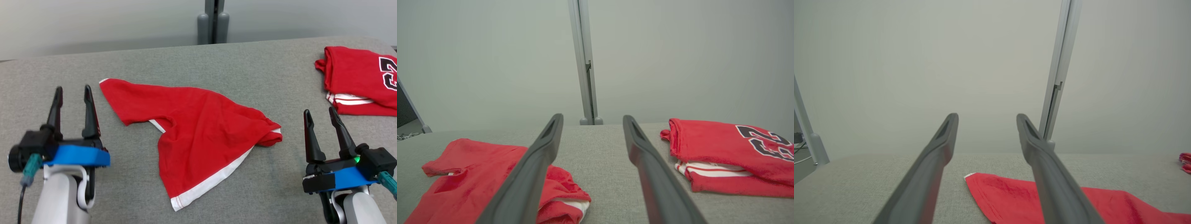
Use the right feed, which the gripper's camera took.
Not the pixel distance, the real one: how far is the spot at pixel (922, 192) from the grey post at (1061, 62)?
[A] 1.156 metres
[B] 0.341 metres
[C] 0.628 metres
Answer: [C]
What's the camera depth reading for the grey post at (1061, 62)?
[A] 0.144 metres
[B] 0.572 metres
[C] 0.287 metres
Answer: [B]
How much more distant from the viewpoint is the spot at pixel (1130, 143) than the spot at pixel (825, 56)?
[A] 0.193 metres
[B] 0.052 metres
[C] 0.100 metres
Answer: [A]
